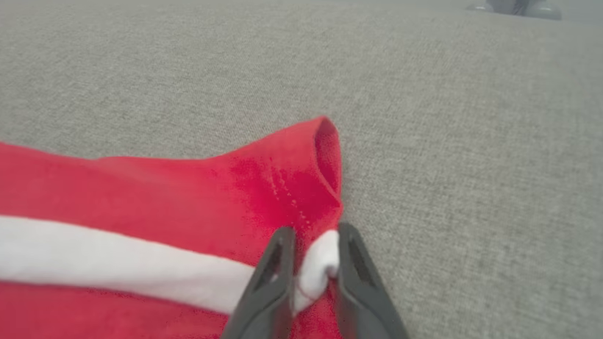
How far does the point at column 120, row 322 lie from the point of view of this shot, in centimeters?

9.0 cm

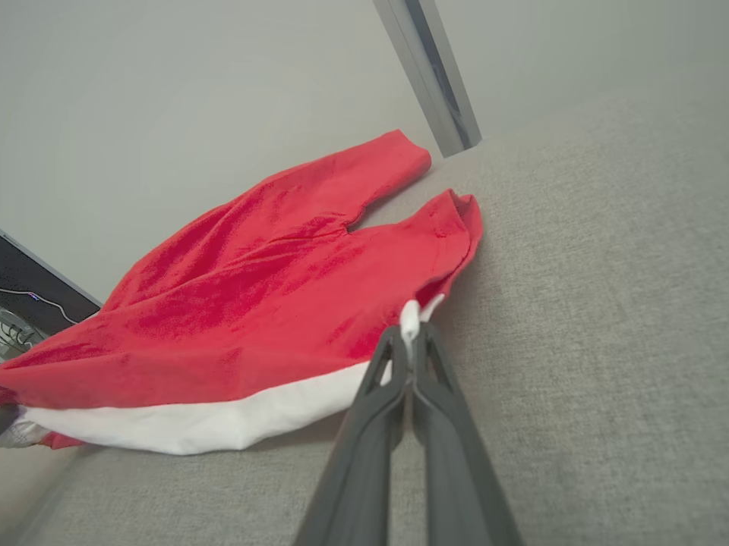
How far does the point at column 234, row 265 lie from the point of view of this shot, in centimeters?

26.2 cm

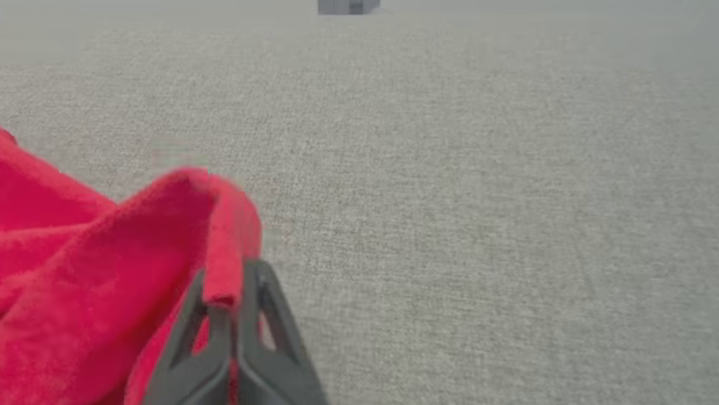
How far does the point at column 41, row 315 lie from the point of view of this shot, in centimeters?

10.4 cm

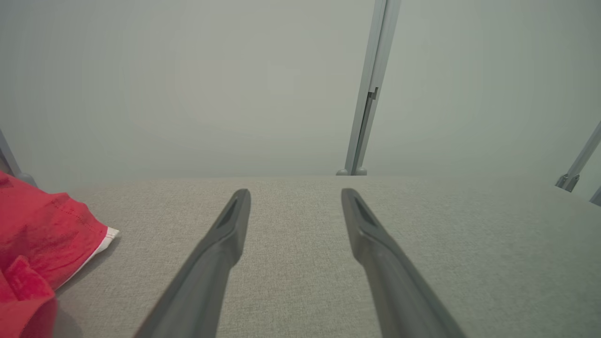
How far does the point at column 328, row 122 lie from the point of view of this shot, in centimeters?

69.7 cm

